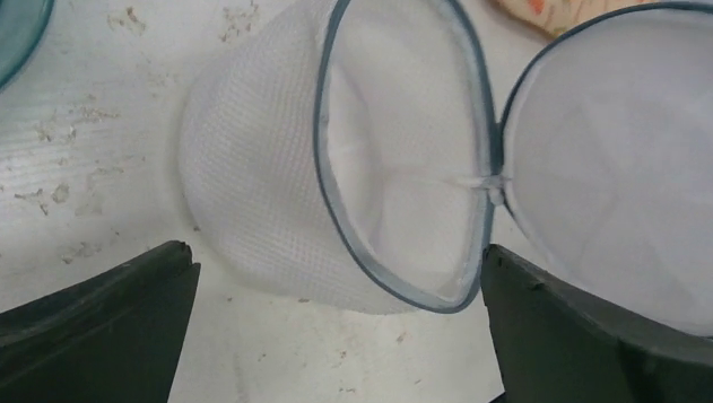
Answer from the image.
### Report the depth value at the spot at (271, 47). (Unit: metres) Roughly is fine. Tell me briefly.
About 0.22 m from the camera.

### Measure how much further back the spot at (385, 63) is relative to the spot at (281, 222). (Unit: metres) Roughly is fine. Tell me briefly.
Roughly 0.06 m.

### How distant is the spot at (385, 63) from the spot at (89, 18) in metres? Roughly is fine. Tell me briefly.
Around 0.17 m, point to point.

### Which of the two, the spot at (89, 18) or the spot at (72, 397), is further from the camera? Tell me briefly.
It would be the spot at (89, 18).

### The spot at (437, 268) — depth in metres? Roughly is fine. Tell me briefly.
It's roughly 0.30 m from the lens.

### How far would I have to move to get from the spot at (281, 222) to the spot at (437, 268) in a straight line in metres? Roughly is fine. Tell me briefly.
Somewhere around 0.11 m.

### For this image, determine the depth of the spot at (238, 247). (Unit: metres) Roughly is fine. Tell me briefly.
Maybe 0.27 m.

